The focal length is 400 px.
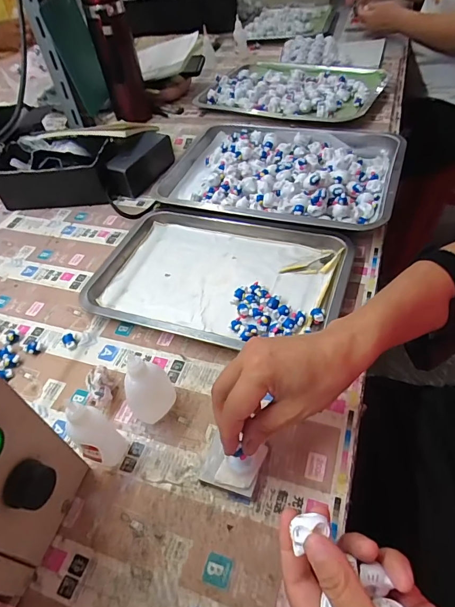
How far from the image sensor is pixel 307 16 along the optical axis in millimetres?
992

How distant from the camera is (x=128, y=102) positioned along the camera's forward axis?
2.534 ft

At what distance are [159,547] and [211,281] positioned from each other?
30.1cm

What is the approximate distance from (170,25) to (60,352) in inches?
42.38

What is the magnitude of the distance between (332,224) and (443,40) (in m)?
0.626

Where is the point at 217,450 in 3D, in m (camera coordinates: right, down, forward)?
(-0.009, 0.131, 0.352)

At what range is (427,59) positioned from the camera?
87.1 cm

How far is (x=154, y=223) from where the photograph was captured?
1.968 feet

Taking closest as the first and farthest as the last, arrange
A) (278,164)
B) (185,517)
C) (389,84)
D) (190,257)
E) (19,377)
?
(185,517) < (19,377) < (190,257) < (278,164) < (389,84)

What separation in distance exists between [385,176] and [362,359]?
0.404 meters

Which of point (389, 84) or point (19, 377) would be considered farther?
point (389, 84)

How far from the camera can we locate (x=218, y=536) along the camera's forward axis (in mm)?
316

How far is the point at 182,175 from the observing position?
0.666m

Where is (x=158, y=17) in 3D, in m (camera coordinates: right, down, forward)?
(-0.193, -0.800, 1.106)

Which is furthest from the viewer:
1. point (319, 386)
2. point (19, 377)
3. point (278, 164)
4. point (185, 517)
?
point (278, 164)

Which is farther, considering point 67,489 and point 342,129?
point 342,129

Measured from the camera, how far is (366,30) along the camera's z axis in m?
0.882

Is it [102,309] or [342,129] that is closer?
[102,309]

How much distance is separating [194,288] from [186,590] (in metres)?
0.317

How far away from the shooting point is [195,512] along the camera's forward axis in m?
0.330

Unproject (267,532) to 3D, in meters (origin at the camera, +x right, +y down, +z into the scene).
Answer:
(0.032, 0.182, 0.314)

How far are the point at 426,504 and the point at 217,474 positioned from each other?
9.88 inches

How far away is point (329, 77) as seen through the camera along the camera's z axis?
76.0cm
